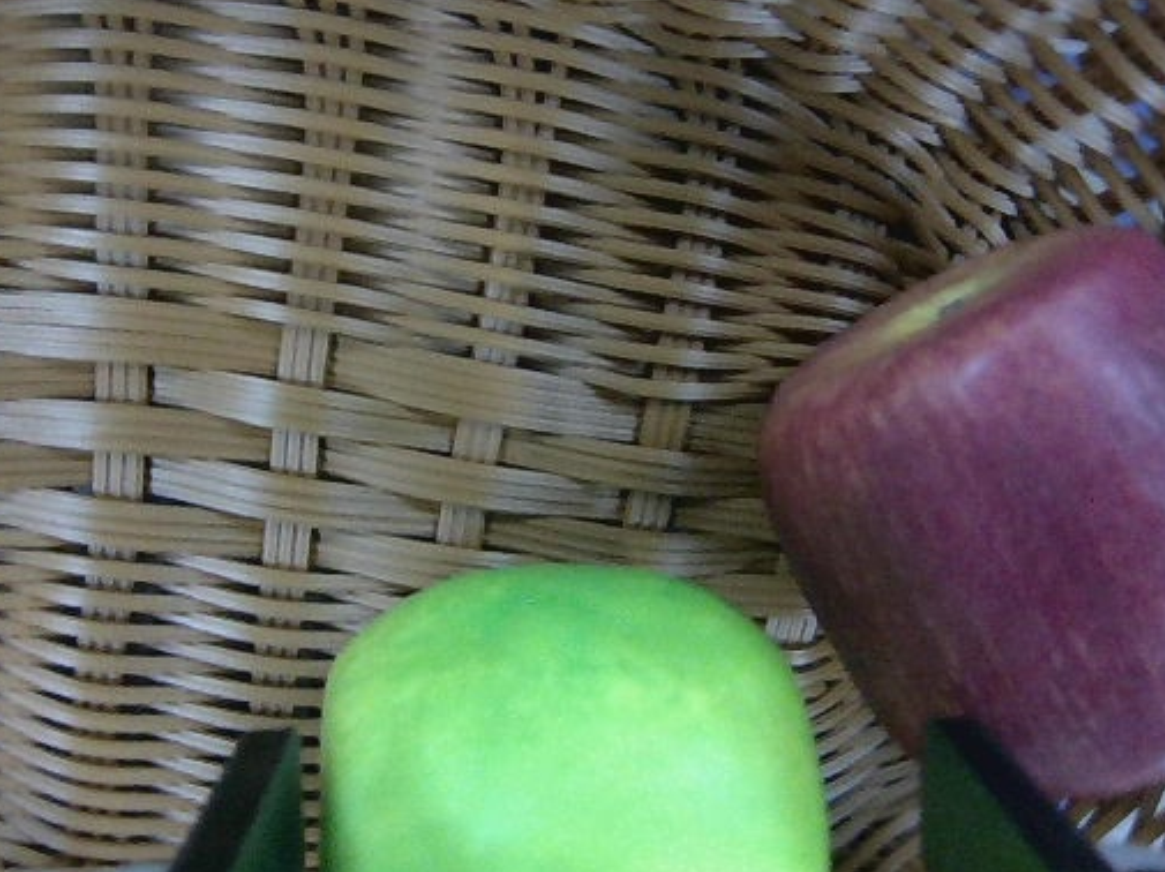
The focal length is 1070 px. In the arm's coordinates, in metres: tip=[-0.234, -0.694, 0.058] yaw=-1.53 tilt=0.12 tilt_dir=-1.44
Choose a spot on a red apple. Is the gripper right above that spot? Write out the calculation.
Red apple: pixel (1011, 469)
Going straight down, the gripper lands at: (605, 756)
Offset right in the picture: about 0.052 m
Offset up in the picture: about 0.045 m
Picture right, in the arm's axes = (cos(yaw), sin(yaw)) = (cos(-1.53), sin(-1.53)) = (0.041, -0.999)
Picture up, in the arm's axes = (-sin(yaw), cos(yaw)) = (0.999, 0.041)
Move = offset right * picture right + offset up * picture up = 0.052 * (0.041, -0.999) + 0.045 * (0.999, 0.041) = (0.047, -0.050) m
Goal = tip + move = (-0.234, -0.694) + (0.047, -0.050) = (-0.187, -0.744) m
Length of the move = sqrt(0.047^2 + (-0.050)^2) = 0.069 m
Lined up (within 0.02 m)? 0.069 >= 0.02, so no
